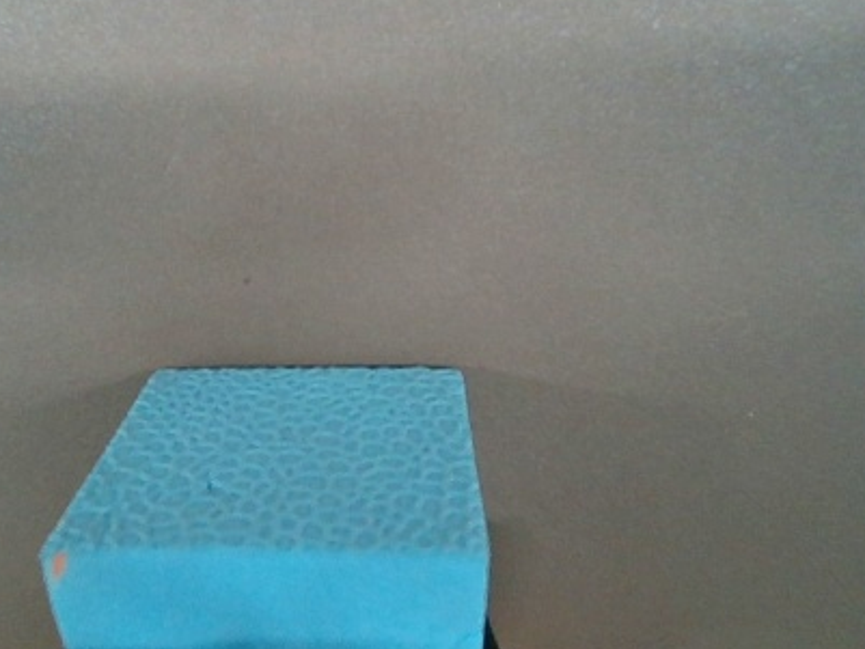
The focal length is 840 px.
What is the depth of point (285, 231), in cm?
15.0
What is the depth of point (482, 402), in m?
0.159
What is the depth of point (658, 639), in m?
0.175
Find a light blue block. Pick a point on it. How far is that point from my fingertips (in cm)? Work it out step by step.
Where the fingertips would meet: pixel (299, 642), depth ≈ 16.4 cm
Light blue block: pixel (266, 563), depth ≈ 10.8 cm
Forward = object depth - fingertip depth = 10.8 - 16.4 = -5.6 cm
Right of the fingertips ≈ -0.1 cm
Down from the fingertips ≈ -3.2 cm
Total distance = √(forward² + right² + down²) = √((-5.6)² + (-0.1)² + (-3.2)²) = 6.5 cm
